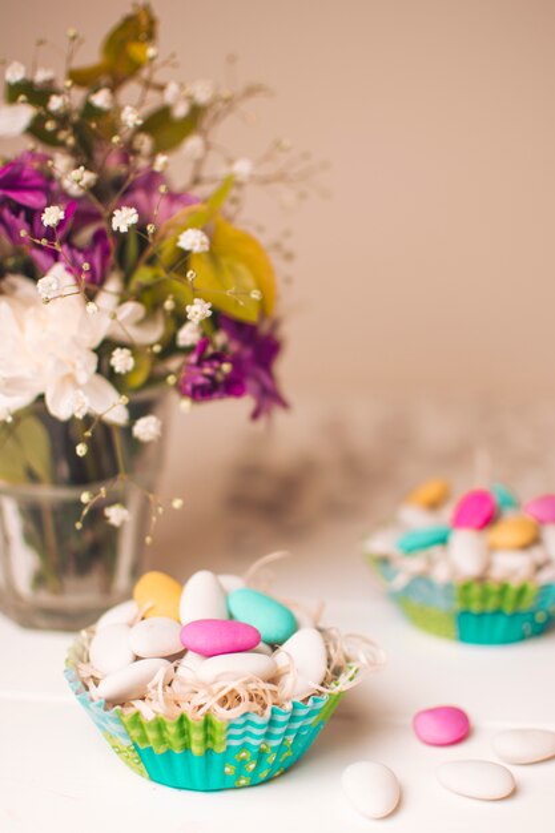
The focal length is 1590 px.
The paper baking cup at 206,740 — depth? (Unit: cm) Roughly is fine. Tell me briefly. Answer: 44 centimetres or so.
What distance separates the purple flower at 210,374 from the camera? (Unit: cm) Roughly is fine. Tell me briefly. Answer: Close to 51 centimetres.
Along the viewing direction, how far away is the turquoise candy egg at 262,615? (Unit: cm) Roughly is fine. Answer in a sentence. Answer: I'd estimate 47 centimetres.
